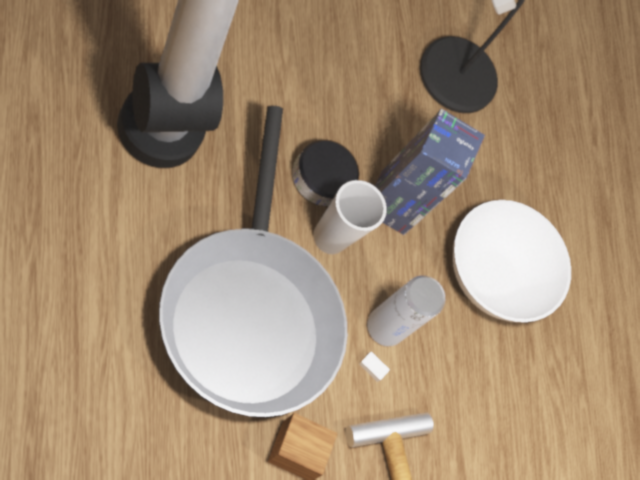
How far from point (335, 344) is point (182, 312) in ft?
0.640

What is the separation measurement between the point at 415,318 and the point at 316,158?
10.58 inches

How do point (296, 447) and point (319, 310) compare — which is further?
point (319, 310)

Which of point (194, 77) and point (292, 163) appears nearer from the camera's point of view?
point (194, 77)

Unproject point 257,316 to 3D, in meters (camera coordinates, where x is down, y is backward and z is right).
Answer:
(0.096, -1.728, -0.079)

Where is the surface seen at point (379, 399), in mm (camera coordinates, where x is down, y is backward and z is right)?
(203, -1750, 76)

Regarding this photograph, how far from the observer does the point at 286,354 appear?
1.723 m

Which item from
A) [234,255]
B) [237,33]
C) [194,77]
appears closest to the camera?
[194,77]

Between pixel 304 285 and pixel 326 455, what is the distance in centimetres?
22.8

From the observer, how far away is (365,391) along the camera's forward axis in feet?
5.731

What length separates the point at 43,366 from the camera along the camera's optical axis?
161.6cm

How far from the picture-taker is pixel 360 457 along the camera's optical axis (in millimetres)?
1712

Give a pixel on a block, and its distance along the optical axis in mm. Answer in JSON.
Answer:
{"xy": [374, 366], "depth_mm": 1752}

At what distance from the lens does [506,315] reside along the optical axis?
1.831 metres

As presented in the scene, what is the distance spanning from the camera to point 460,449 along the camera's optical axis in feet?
5.786

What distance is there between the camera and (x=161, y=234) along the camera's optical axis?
172.8 cm

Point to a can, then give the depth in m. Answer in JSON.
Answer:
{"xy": [406, 310], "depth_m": 1.674}

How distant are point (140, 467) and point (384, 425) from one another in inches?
12.17

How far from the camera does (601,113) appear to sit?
2042 millimetres
